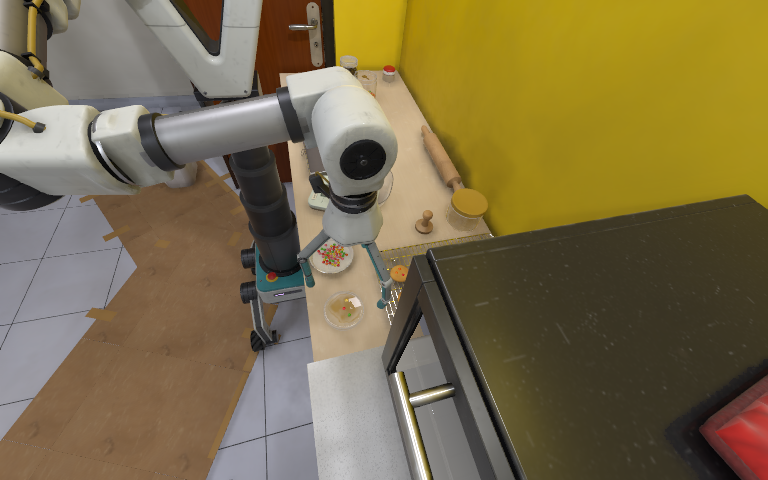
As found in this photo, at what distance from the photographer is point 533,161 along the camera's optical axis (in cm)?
76.2

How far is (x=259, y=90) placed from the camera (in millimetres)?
674

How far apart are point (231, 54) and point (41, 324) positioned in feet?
5.582

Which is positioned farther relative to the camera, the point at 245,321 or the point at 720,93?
the point at 245,321

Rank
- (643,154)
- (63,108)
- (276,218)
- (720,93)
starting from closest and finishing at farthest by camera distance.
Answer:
(63,108)
(720,93)
(643,154)
(276,218)

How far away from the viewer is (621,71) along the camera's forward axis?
1.729 ft

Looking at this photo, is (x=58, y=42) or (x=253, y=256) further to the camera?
(x=58, y=42)

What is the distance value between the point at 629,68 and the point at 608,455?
2.021 feet

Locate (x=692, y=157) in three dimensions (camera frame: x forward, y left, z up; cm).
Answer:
(44.9, -47.0, 12.6)

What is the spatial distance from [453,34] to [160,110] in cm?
250.7

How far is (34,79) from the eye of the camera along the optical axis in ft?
1.081

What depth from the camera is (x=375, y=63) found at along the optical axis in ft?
5.025

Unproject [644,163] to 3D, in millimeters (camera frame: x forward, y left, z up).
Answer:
(514, -454, 133)

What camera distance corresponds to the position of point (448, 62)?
109.0 cm

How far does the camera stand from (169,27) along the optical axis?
52.1 cm

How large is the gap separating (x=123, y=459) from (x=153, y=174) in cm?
141.6

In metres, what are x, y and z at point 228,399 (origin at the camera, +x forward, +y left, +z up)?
(1.261, 0.664, -0.681)

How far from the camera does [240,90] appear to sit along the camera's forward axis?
63.3cm

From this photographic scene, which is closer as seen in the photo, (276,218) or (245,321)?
(276,218)

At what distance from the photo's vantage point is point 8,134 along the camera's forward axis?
0.273 m

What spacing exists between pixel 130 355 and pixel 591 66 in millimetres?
1925

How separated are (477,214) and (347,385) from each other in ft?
1.991

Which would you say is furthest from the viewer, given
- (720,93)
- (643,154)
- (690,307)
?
(643,154)
